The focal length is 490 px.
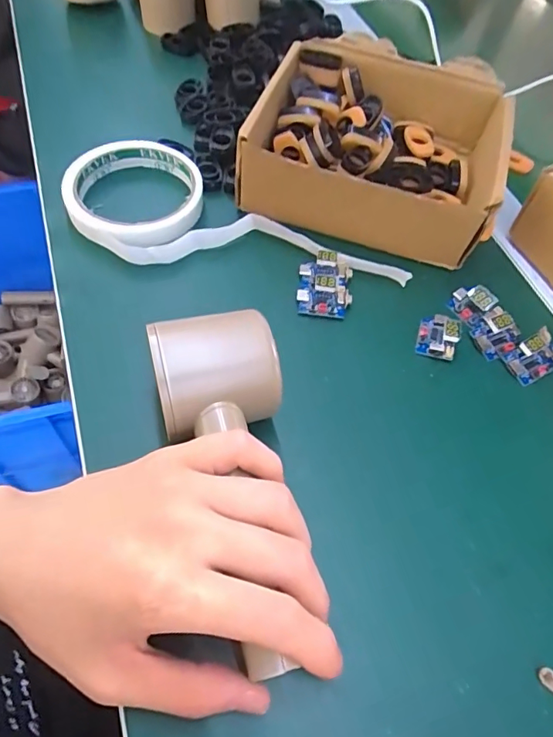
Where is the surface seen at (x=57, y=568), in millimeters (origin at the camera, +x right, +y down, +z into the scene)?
(-82, 75, 184)

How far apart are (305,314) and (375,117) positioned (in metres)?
0.18

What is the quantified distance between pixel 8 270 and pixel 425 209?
91.9cm

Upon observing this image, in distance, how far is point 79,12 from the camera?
0.46m

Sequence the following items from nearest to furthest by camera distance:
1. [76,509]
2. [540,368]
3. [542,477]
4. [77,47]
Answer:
[76,509] → [542,477] → [540,368] → [77,47]

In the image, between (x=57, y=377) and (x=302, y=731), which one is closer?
(x=302, y=731)

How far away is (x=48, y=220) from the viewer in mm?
327

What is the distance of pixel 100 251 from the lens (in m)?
0.33

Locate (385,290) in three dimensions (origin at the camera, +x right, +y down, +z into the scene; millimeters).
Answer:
(72, -52, 325)

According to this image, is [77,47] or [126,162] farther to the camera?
[77,47]

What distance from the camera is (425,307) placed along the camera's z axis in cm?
32.0

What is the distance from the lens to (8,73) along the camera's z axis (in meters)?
0.74

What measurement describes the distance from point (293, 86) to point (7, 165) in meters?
0.79

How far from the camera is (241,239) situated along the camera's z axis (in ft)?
1.10

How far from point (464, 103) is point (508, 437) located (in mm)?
270

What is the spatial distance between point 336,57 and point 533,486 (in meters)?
0.33

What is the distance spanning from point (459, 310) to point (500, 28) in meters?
1.21

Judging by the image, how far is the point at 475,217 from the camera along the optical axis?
29.9cm

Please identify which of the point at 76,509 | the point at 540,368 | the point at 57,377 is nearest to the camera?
the point at 76,509

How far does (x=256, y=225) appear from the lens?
331 mm

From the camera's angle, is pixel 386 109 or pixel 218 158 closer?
pixel 218 158

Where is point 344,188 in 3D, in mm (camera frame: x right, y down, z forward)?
(41, -108, 295)

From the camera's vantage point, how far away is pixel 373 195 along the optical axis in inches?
11.72
